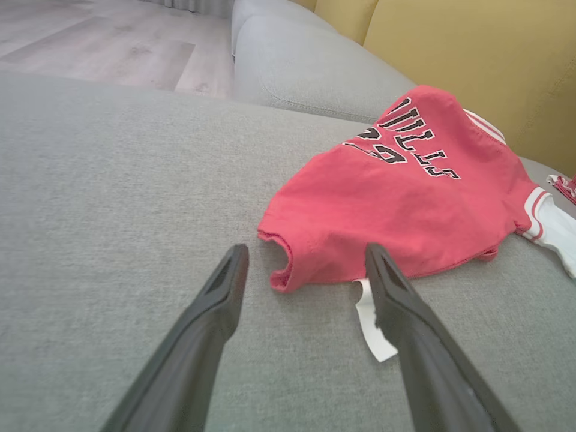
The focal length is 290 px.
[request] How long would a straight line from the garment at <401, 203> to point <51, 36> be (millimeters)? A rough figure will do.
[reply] About 2144 mm
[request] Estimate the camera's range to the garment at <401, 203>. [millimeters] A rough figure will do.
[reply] About 221 mm
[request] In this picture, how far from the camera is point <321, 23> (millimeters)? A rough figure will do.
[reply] About 1556 mm
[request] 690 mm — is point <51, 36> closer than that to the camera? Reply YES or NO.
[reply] NO
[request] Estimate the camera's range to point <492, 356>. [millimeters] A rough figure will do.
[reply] About 175 mm
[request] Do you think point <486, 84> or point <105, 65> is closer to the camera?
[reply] Point <486, 84>
